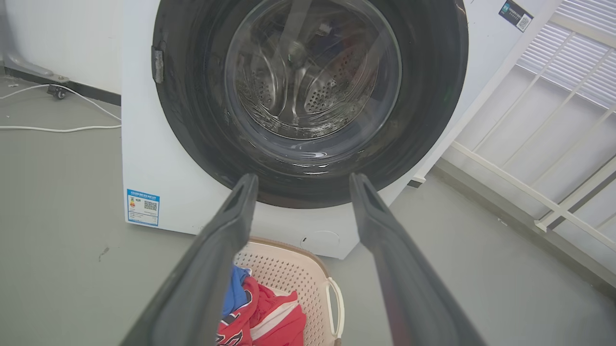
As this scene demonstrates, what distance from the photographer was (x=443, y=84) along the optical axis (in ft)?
1.266

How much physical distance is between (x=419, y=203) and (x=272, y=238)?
0.946 metres

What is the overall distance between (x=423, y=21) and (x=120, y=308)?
74.4 centimetres

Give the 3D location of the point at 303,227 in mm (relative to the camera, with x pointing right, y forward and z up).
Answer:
(-7, 623, -161)

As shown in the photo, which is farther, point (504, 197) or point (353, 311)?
point (504, 197)

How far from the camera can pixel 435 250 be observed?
99.6 cm

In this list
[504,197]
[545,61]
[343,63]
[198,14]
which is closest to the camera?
[198,14]

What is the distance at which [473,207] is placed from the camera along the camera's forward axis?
1.504 meters

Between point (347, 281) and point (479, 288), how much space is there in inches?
24.12

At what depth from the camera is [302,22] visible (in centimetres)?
38.4

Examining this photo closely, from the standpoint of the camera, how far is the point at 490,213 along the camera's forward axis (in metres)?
1.518

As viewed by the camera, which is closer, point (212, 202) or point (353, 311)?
point (212, 202)

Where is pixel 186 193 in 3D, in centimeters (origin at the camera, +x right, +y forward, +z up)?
(-26.6, 52.4, -6.1)

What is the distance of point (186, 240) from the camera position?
611mm

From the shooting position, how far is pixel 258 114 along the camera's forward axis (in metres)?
0.479

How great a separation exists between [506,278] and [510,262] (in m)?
0.179

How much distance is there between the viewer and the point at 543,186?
1.473 m

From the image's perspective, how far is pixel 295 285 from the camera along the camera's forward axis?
1.891ft

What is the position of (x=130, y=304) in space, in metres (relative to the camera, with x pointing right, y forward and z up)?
(-0.359, 0.465, -0.283)

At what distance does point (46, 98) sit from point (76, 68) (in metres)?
0.155

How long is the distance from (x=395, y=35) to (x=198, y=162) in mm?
402

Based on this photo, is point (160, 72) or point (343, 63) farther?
point (343, 63)

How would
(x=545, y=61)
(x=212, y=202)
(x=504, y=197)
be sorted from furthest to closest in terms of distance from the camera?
(x=504, y=197) > (x=545, y=61) > (x=212, y=202)
